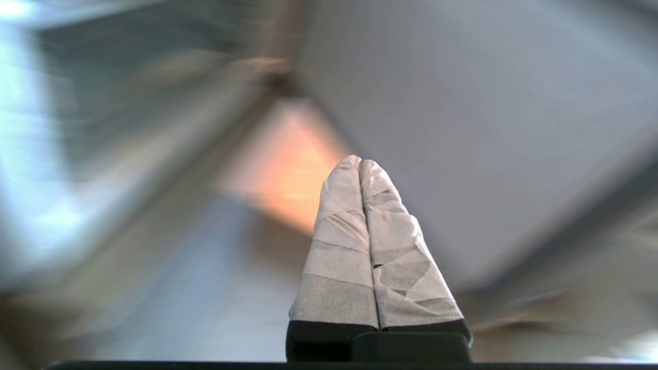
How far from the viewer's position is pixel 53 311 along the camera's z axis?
0.291m

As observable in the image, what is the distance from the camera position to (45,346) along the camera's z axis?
280mm

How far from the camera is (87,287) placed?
0.319m
